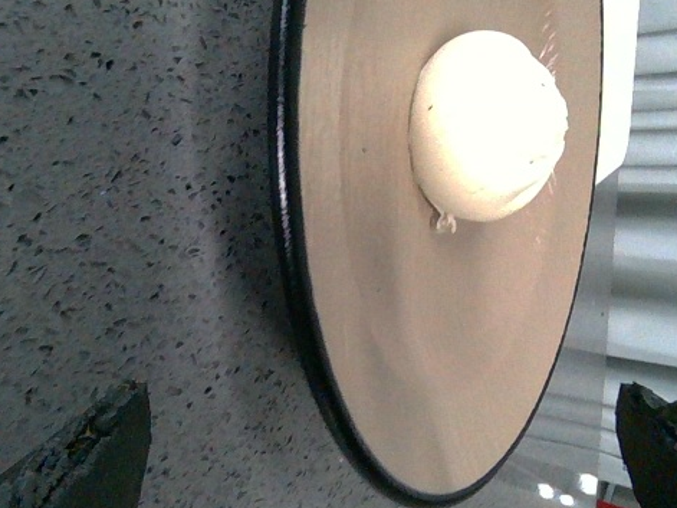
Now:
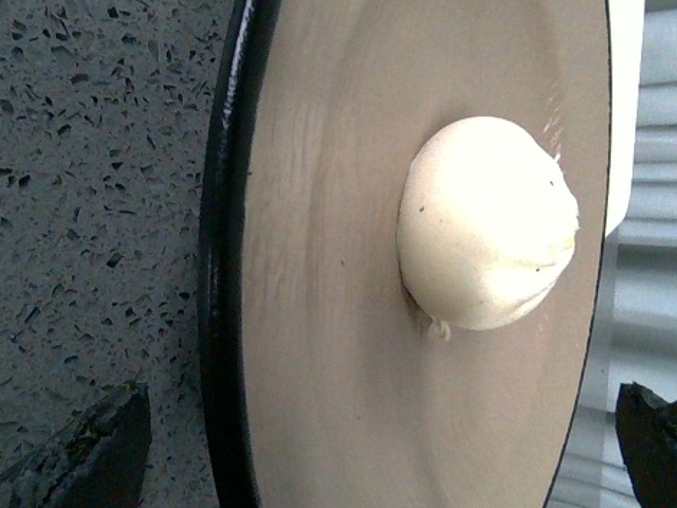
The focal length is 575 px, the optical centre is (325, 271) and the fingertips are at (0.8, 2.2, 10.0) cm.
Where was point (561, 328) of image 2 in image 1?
[556, 243]
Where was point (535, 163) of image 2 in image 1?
[528, 68]
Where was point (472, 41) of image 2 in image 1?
out of view
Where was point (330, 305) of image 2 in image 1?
[353, 187]
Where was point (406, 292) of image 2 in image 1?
[416, 186]
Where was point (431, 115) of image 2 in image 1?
[438, 30]
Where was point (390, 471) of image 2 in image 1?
[403, 341]
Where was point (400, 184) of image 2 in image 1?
[410, 91]
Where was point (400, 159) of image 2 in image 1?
[410, 68]
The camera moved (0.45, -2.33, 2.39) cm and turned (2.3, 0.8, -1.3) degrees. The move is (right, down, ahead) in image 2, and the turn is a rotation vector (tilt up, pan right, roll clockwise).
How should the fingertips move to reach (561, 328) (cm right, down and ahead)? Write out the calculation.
Match in image 1: (556, 243)
Lens distortion: small
Without the rotation = (556, 243) rotated by (-2.3, -0.8, 1.3) degrees = (547, 271)
Disparity in y = 271 − 328 = -57 px
Pixels from centre = 271 − 271 = 0 px
Depth = (focal length × move down − pixels from centre × move ahead) ÷ disparity = (575 × (-2.33) − 0 × 2.39) ÷ (-57) = (-1339.75 − 0) ÷ (-57) = -1339.75 ÷ (-57) = 23.5 cm
Right of the camera = (x − centre x) × depth ÷ focal length = (561 − 325) × 23.5 ÷ 575 = 9.6 cm
Down from the camera = (y − centre y) × depth ÷ focal length = (328 − 271) × 23.5 ÷ 575 = 2.3 cm
Offset = (right, down, depth) − fingertips = (9.6, 2.3, 23.5) − (0.8, 2.2, 10.0) = (8.8, 0.1, 13.5) cm
Between the fingers? no
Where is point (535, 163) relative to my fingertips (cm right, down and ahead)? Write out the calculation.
Match in image 1: (528, 68)
Lens distortion: small
Without the rotation = (528, 68) rotated by (-2.3, -0.8, 1.3) degrees = (521, 99)
Disparity in y = 99 − 163 = -64 px
Pixels from centre = 99 − 271 = -172 px
Depth = (focal length × move down − pixels from centre × move ahead) ÷ disparity = (575 × (-2.33) − (-172) × 2.39) ÷ (-64) = (-1339.75 − (-411.08)) ÷ (-64) = -928.67 ÷ (-64) = 14.5 cm
Right of the camera = (x − centre x) × depth ÷ focal length = (535 − 325) × 14.5 ÷ 575 = 5.3 cm
Down from the camera = (y − centre y) × depth ÷ focal length = (163 − 271) × 14.5 ÷ 575 = -2.7 cm
Offset = (right, down, depth) − fingertips = (5.3, -2.7, 14.5) − (0.8, 2.2, 10.0) = (4.5, -4.9, 4.5) cm
Between the fingers? no
